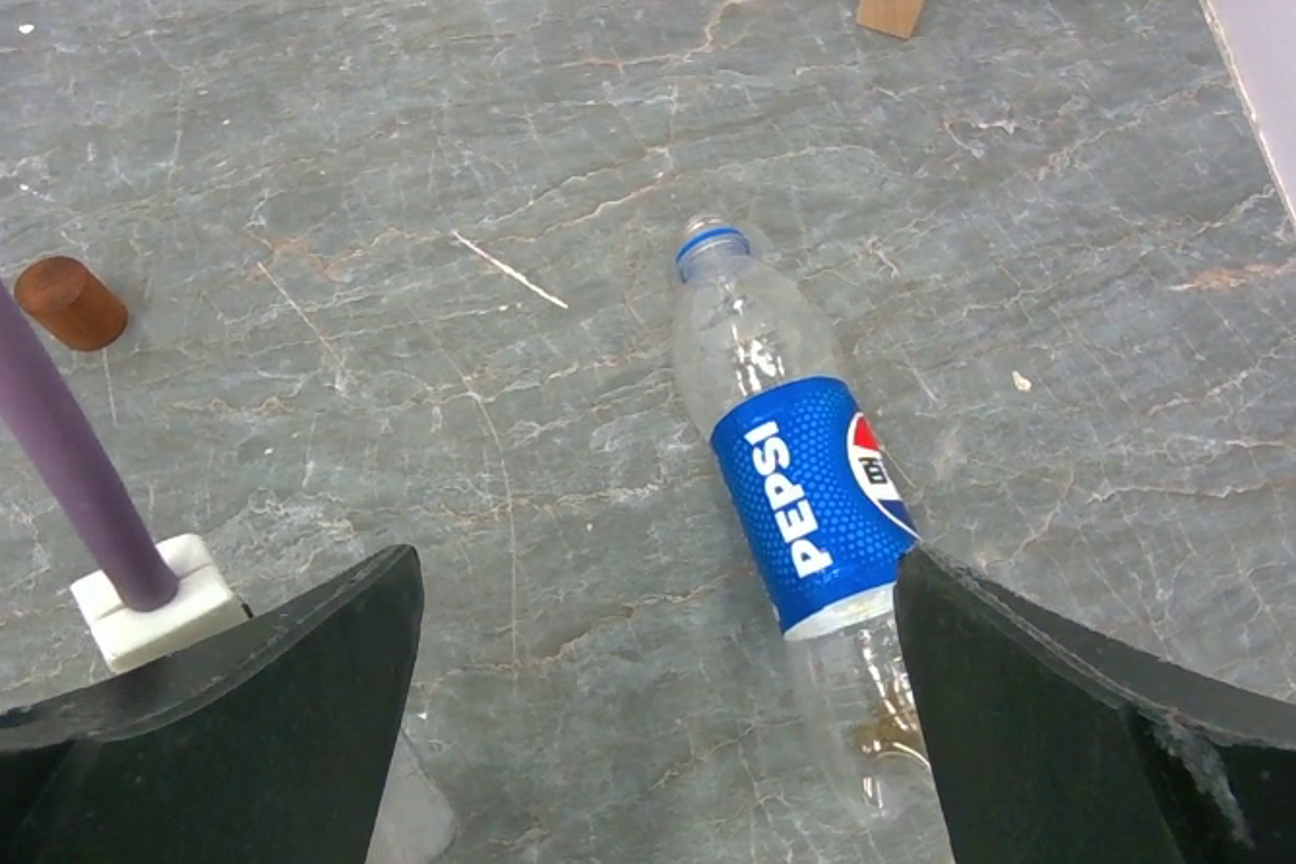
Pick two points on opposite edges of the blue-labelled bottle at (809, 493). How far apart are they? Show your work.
True size ≈ 23.3 cm
Edges: (706, 220), (928, 807)
Size in the image = √((928 - 706)² + (807 - 220)²) = 628 px
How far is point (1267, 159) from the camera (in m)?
0.412
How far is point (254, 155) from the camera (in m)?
0.405
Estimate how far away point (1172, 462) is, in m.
0.344
